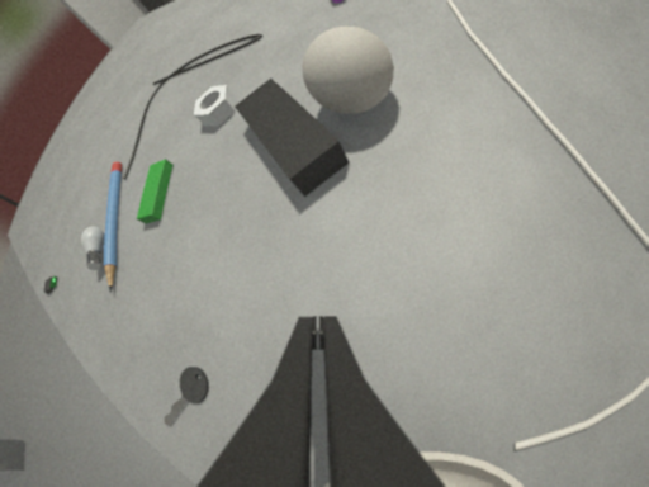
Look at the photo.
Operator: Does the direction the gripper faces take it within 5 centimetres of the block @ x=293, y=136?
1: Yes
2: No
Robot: 2
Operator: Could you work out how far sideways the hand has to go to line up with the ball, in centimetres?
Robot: 1.6 centimetres to the right
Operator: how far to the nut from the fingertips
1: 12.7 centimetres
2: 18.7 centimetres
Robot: 2
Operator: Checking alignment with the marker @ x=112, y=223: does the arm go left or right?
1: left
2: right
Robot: 1
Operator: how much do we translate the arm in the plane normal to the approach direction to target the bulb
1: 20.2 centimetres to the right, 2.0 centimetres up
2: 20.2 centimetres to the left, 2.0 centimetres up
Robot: 2
